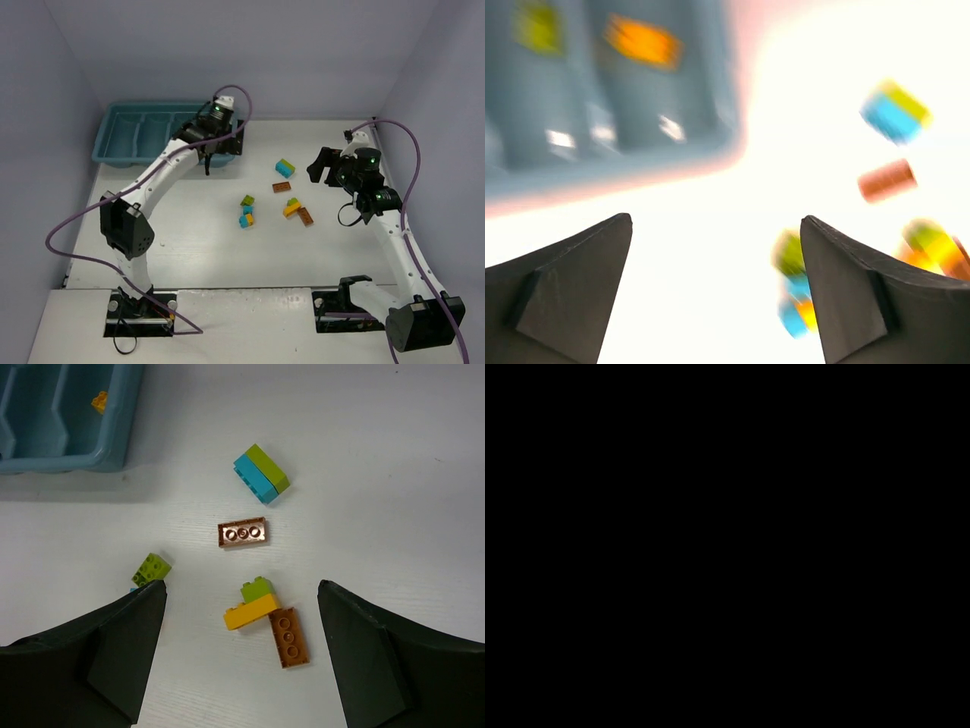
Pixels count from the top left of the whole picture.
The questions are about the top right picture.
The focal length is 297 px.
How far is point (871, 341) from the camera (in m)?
0.076
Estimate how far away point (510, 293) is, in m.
0.067
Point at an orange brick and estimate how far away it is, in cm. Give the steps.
Pixel: (639, 42)
Opposite edges: (607, 30), (679, 54)
Apparent size = sqrt((679 - 607)^2 + (54 - 30)^2) = 76 px
Actual size: about 8.1 cm
Depth = focal length * actual size / apparent size = 297 * 8.1 / 76 = 31.7 cm
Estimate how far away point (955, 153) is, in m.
0.362
